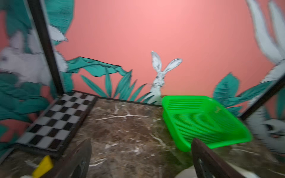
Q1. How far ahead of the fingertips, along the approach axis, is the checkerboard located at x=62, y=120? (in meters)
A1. approximately 0.233 meters

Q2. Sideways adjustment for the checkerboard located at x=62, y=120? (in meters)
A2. left: 0.308 meters

